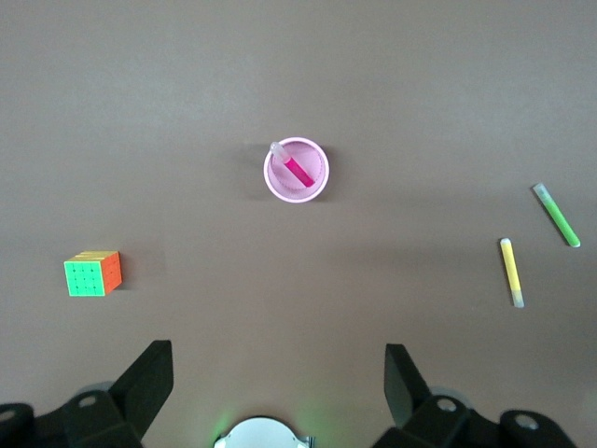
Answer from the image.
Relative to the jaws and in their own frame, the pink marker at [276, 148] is 2 centimeters to the left, 14 centimeters up and 33 centimeters forward.
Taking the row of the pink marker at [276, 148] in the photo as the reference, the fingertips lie below it.
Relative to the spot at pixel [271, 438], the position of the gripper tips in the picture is higher.
